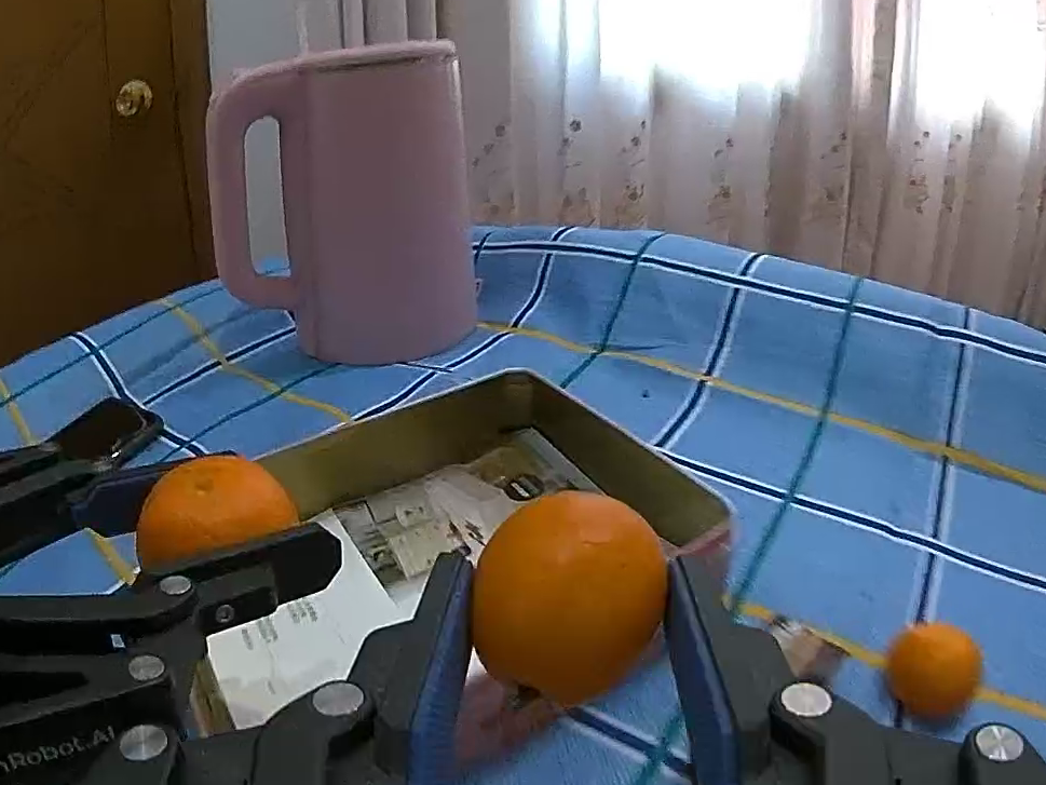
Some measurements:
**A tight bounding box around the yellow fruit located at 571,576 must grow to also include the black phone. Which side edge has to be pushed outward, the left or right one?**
left

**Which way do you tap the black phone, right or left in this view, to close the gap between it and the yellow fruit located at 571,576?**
right

